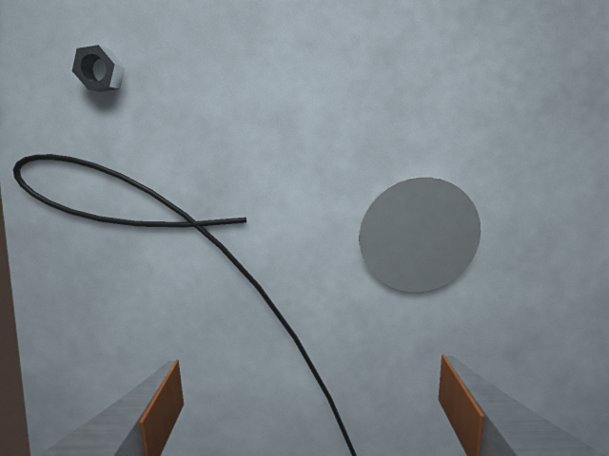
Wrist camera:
What's the straight distance from the nut near (87, 68) over to the coaster near (420, 234)? Round it. Answer in a sentence.
=> The segment joining the nut near (87, 68) and the coaster near (420, 234) has a length of 0.26 m.
how far away is the nut near (87, 68) from the camera in this shot
Round it. Answer in a sentence.
=> From the viewpoint of this photo, the nut near (87, 68) is 0.24 m away.
Identify the one closer to the camera: the spot at (399, 440) or the spot at (520, 14). Answer in a sentence.
=> For the spot at (399, 440) versus the spot at (520, 14), closer to the camera is the spot at (520, 14).
Depth reading at the coaster near (420, 234)? Round it. Answer in a sentence.
=> The coaster near (420, 234) is at a depth of 0.27 m.
